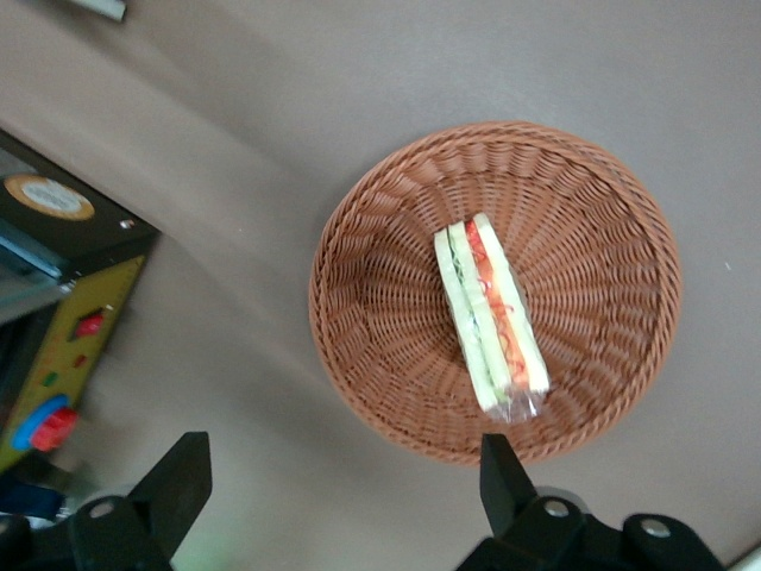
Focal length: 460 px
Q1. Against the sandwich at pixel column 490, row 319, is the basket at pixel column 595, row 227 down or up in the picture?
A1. Up.

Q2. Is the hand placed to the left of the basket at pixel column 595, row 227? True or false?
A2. True.

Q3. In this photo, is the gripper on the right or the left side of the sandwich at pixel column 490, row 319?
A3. Left.

